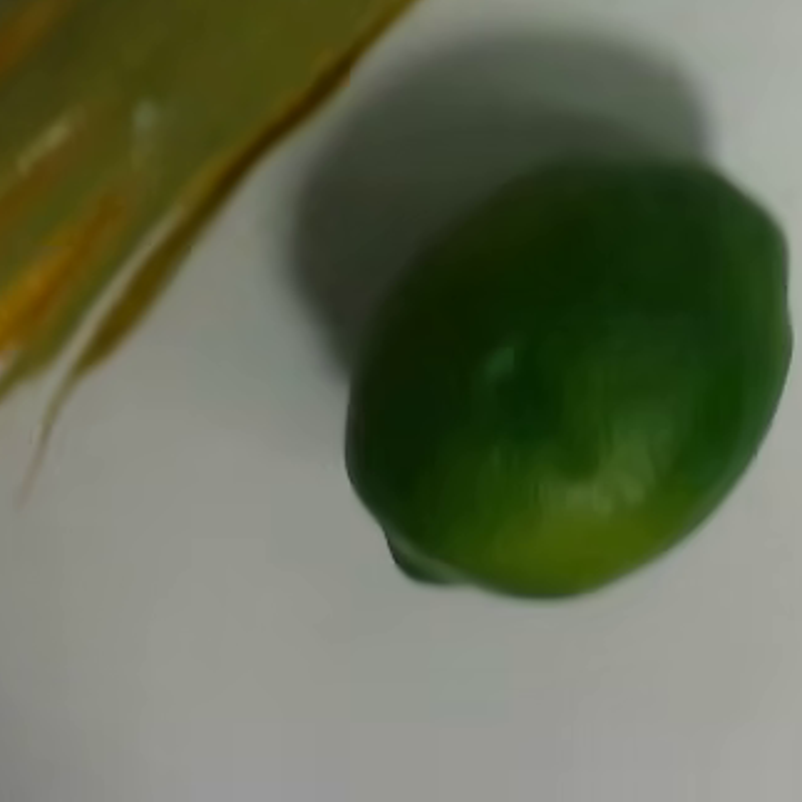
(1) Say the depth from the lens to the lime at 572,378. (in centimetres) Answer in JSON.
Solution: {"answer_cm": 22.4}
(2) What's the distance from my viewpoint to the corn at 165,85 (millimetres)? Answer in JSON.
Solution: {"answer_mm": 221}
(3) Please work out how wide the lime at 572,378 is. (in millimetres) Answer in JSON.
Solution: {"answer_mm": 70}
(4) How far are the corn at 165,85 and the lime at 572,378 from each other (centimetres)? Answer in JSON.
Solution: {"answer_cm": 7.4}
